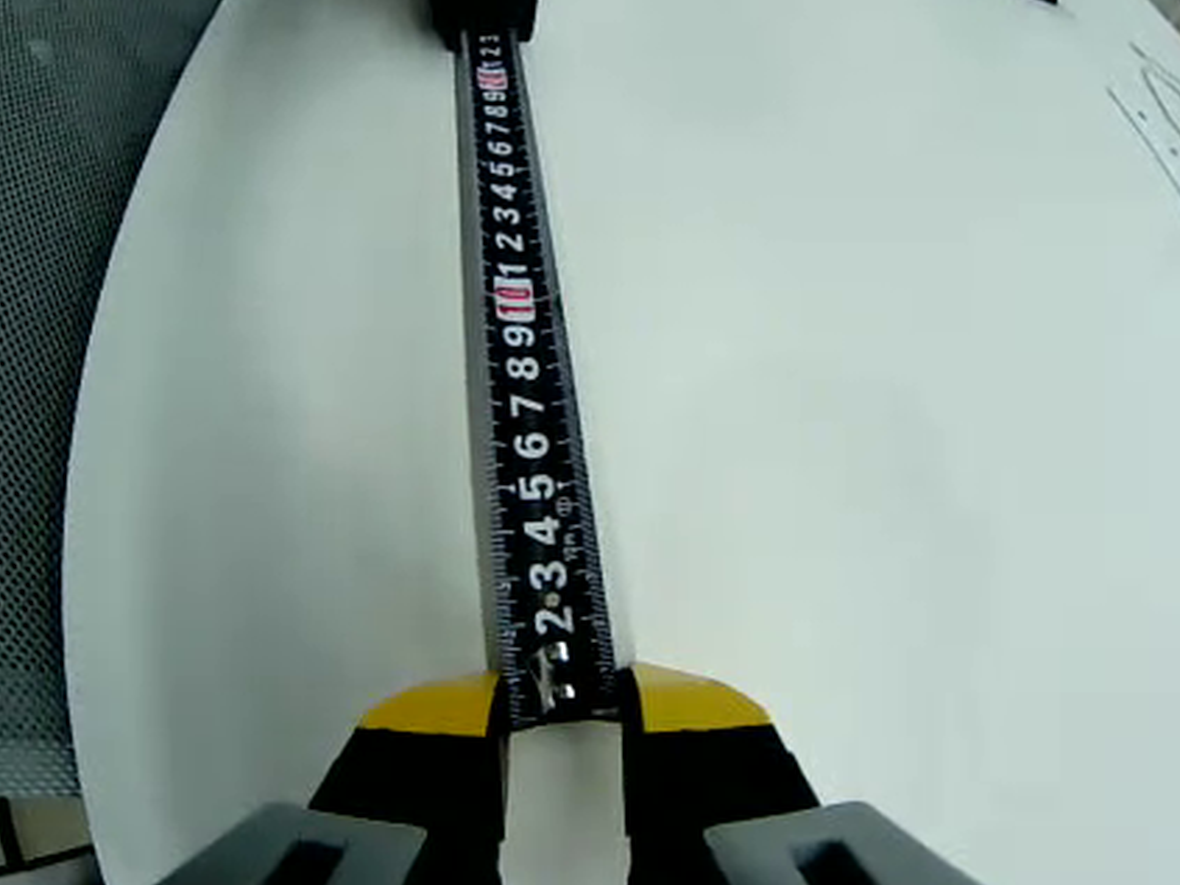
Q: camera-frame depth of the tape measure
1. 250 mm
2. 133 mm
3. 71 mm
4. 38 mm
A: 2
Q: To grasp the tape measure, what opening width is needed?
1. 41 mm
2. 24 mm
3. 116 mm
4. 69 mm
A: 2
